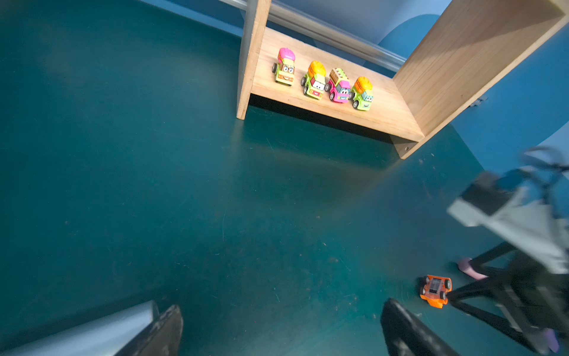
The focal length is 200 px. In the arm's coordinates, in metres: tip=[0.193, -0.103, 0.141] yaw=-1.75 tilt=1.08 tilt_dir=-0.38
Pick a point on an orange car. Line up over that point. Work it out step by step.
Orange car: pixel (435, 289)
Going straight down, the gripper lands at: (232, 324)
Offset right in the picture ≈ 0.270 m
Offset up in the picture ≈ 0.038 m
Picture right, in the arm's axes = (cos(yaw), sin(yaw)) = (cos(-1.75), sin(-1.75)) = (-0.178, -0.984)
Picture up, in the arm's axes = (-sin(yaw), cos(yaw)) = (0.984, -0.178)
Move = offset right × picture right + offset up × picture up = 0.270 × (-0.178, -0.984) + 0.038 × (0.984, -0.178) = (-0.011, -0.272) m
Target = tip + move = (0.193, -0.103) + (-0.011, -0.272) = (0.182, -0.375) m
Length of the move = √((-0.011)² + (-0.272)²) = 0.272 m
Already lined up (within 0.02 m)? 0.272 ≥ 0.02, so no
